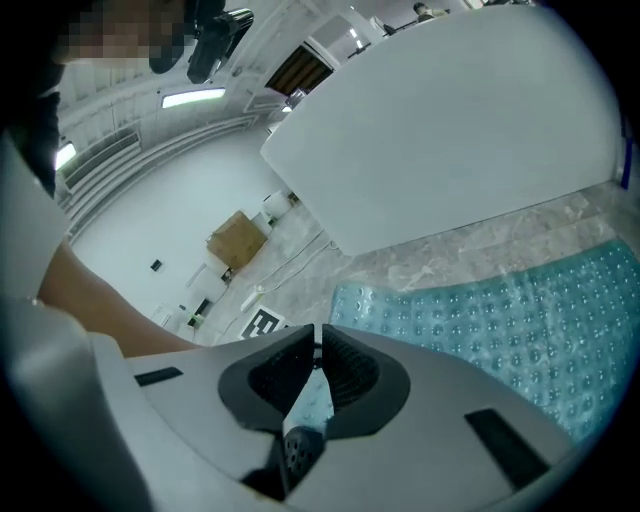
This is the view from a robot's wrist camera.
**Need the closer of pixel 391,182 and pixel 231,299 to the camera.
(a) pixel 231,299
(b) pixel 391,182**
b

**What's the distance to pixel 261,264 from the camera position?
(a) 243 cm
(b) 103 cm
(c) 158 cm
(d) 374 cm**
c

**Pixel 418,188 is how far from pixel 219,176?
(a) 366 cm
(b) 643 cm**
a

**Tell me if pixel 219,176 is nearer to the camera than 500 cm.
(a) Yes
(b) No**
a

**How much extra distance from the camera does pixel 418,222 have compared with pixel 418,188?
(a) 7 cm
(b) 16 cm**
a

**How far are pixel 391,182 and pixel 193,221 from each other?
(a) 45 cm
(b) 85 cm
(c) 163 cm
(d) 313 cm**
d

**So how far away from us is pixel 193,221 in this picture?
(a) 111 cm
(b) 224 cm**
b

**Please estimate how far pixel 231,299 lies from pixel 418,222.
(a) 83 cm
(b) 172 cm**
b

